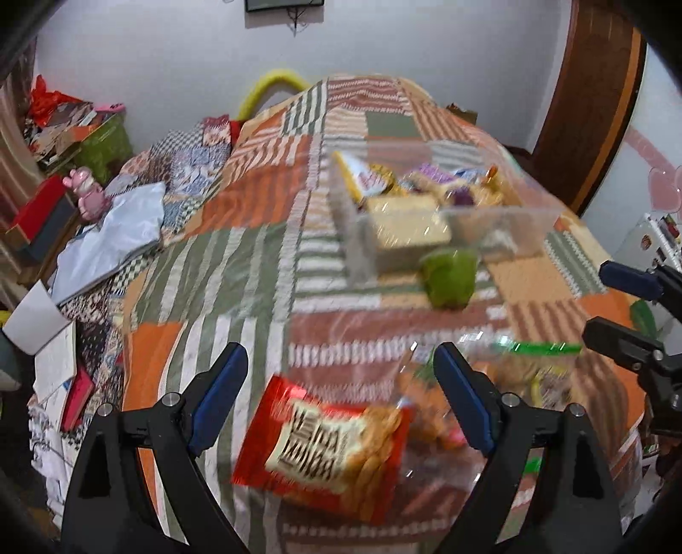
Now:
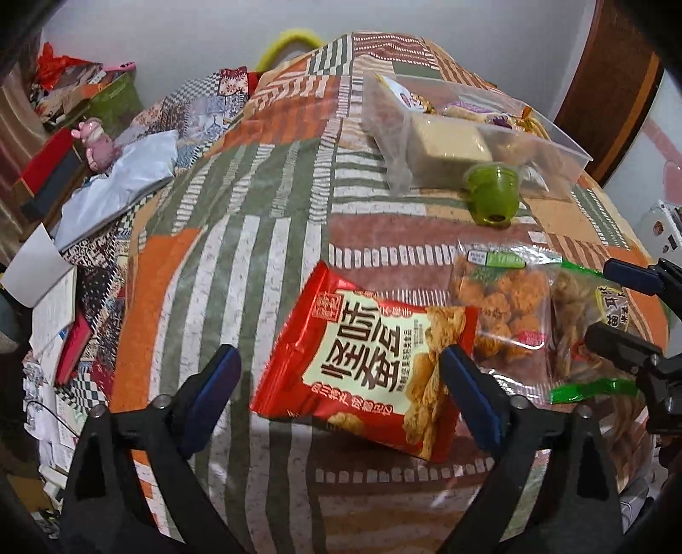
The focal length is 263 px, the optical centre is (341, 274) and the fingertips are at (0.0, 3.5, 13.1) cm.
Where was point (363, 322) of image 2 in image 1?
[306, 430]
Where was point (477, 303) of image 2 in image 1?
[417, 399]
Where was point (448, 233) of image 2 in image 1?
[401, 324]
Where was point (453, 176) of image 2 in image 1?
[412, 256]
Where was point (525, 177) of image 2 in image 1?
[490, 244]
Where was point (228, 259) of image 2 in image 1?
[206, 359]
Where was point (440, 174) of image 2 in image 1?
[398, 259]
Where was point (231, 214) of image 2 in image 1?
[205, 315]
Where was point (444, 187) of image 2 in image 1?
[403, 269]
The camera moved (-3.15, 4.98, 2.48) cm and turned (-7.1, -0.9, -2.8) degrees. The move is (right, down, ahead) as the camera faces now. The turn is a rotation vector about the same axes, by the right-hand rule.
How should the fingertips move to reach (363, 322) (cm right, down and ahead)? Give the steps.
Same point in image 1: (306, 430)
Lens distortion: too large to triangulate
Depth ≈ 12.2 cm
Right of the camera = (x - centre x) · depth / focal length = (363 - 341) · 12.2 / 263 = 1.0 cm
Down from the camera = (y - centre y) · depth / focal length = (322 - 274) · 12.2 / 263 = 2.2 cm
From the fingertips = (right, down, depth) - fingertips = (1.0, 2.2, 12.2) - (0.0, 3.5, 13.1) = (1.0, -1.3, -0.9) cm
Would closing now pinch that exact spot? maybe
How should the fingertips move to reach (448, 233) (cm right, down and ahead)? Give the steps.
Same point in image 1: (401, 324)
Lens distortion: too large to triangulate
Depth ≈ 19.0 cm
Right of the camera ≈ 8.3 cm
Down from the camera ≈ -3.2 cm
From the fingertips = (right, down, depth) - fingertips = (8.3, -3.2, 19.0) - (0.0, 3.5, 13.1) = (8.3, -6.7, 5.9) cm
Would closing now pinch that exact spot? no
